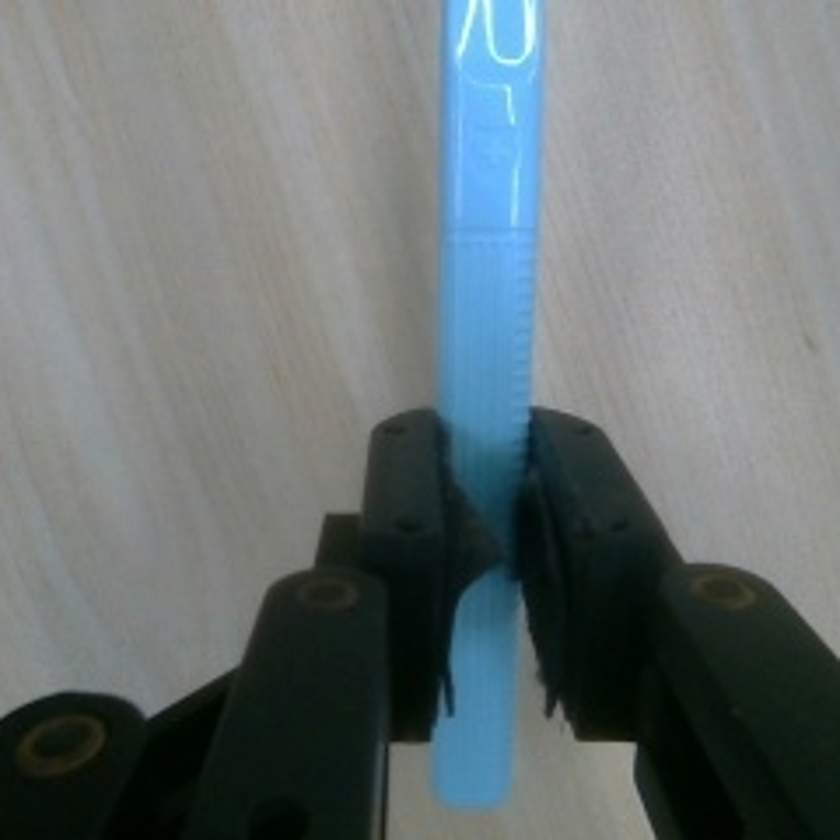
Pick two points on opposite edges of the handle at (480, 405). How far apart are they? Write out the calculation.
True size: about 1.1 cm
Edges: (437, 405), (528, 406)
Size in pixels = sqrt((528 - 437)^2 + (406 - 405)^2) = 91 px
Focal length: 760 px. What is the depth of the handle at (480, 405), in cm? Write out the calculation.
Depth = focal length * true size / size in pixels = 760 * 1.1 / 91 = 9.2 cm
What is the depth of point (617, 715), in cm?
7.7
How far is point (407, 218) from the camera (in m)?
0.13
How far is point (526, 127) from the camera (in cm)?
8.4
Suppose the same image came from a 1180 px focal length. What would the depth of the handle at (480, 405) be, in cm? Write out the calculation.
Depth = focal length * true size / size in pixels = 1180 * 1.1 / 91 = 14.3 cm
